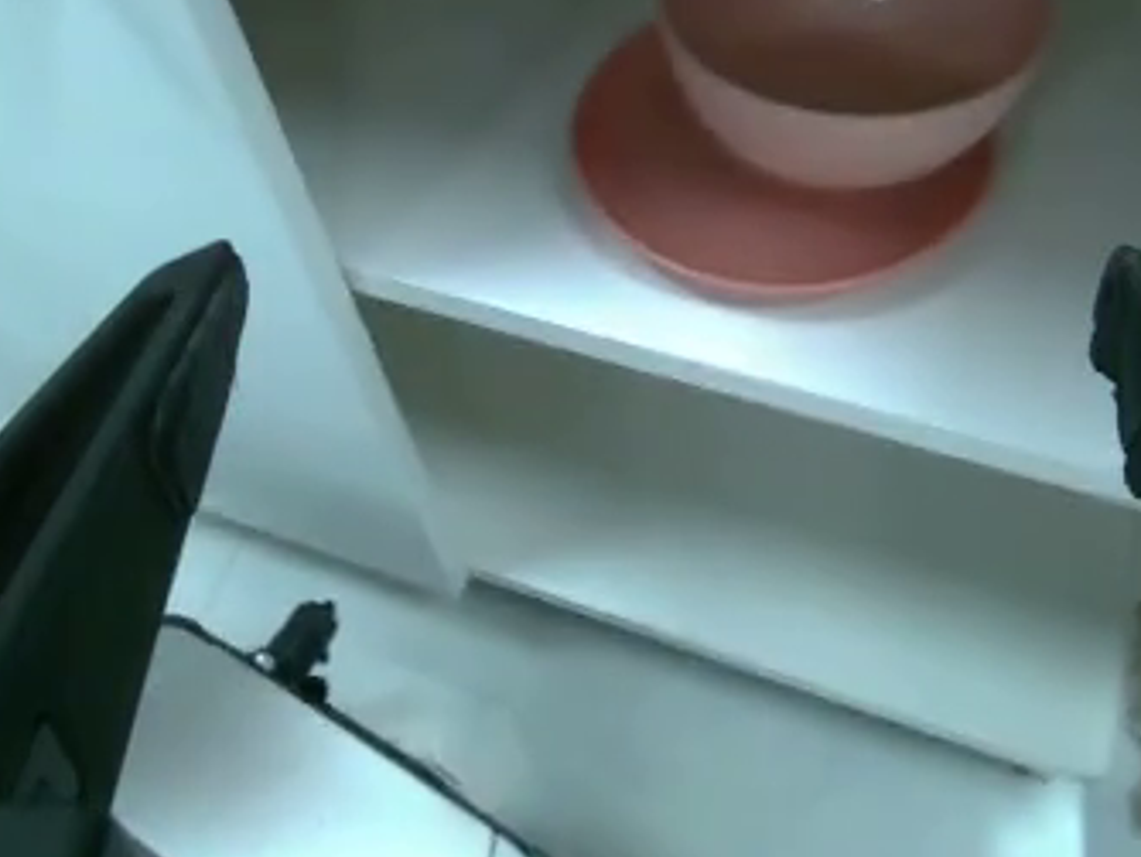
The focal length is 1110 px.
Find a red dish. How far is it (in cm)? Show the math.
Position in the image: (753, 237)
Edges: (575, 125), (936, 241)
Span in pixels = √((936 − 575)² + (241 − 125)²) = 379 px
Real span ≈ 14.4 cm
Distance = focal length × real span ÷ span in pixels = 1110 × 14.4 ÷ 379 = 42.2 cm
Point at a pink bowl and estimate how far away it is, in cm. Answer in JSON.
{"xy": [859, 1], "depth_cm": 43.8}
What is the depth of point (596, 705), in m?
0.706
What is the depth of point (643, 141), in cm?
42.8
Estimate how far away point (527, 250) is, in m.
0.425
